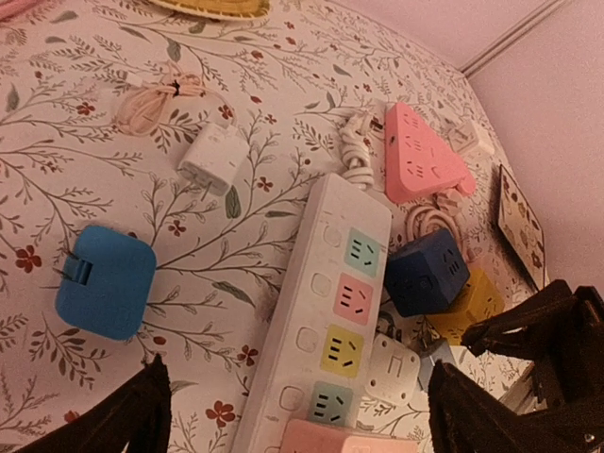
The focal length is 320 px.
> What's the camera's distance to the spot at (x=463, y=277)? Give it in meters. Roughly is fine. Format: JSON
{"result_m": 0.28}
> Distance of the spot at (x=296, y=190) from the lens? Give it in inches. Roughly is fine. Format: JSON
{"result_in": 11}
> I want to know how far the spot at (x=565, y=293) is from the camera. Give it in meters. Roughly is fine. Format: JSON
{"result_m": 0.15}
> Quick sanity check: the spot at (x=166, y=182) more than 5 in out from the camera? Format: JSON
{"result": true}
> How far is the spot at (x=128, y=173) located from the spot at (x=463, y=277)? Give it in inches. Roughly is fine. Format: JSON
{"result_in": 12}
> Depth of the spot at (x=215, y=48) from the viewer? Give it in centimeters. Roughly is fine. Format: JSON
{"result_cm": 30}
